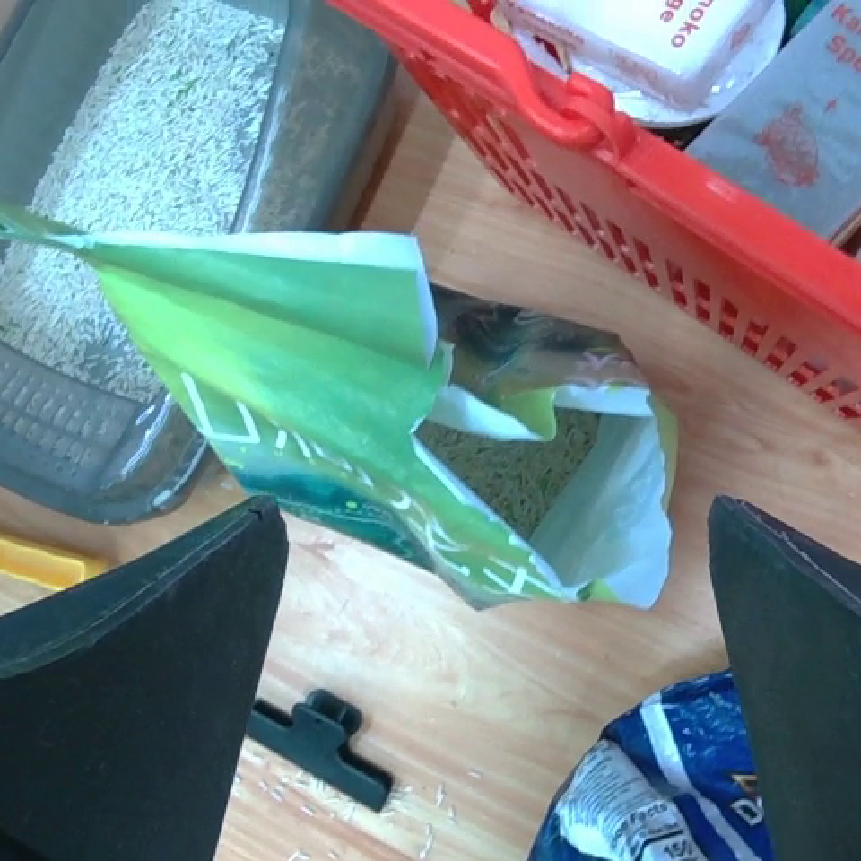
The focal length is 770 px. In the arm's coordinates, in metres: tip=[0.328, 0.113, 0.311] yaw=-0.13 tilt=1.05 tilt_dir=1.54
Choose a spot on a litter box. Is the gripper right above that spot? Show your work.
Litter box: pixel (83, 440)
Spot straight below the gripper: (529, 532)
Gap right in the picture ≈ -0.268 m
Gap up in the picture ≈ 0.056 m
Picture right, in the arm's axes = (cos(yaw), sin(yaw)) = (cos(-0.13), sin(-0.13)) = (0.992, -0.130)
Picture up, in the arm's axes = (-sin(yaw), cos(yaw)) = (0.130, 0.992)
Move = gap right · picture right + gap up · picture up = -0.268 · (0.992, -0.130) + 0.056 · (0.130, 0.992) = (-0.259, 0.090) m
Goal = tip + move = (0.328, 0.113) + (-0.259, 0.090) = (0.069, 0.203) m
Length of the move = √((-0.259)² + 0.090²) = 0.274 m
Lined up (within 0.02 m)? 0.274 ≥ 0.02, so no
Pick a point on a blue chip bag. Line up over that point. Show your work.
Blue chip bag: pixel (659, 802)
Spot straight below the gripper: (529, 532)
Gap right in the picture ≈ 0.039 m
Gap up in the picture ≈ -0.117 m
Picture right, in the arm's axes = (cos(yaw), sin(yaw)) = (cos(-0.13), sin(-0.13)) = (0.992, -0.130)
Picture up, in the arm's axes = (-sin(yaw), cos(yaw)) = (0.130, 0.992)
Move = gap right · picture right + gap up · picture up = 0.039 · (0.992, -0.130) + (-0.117) · (0.130, 0.992) = (0.023, -0.121) m
Goal = tip + move = (0.328, 0.113) + (0.023, -0.121) = (0.351, -0.008) m
Length of the move = √(0.023² + (-0.121)²) = 0.123 m
Lined up before moving (within 0.02 m)? 0.123 ≥ 0.02, so no
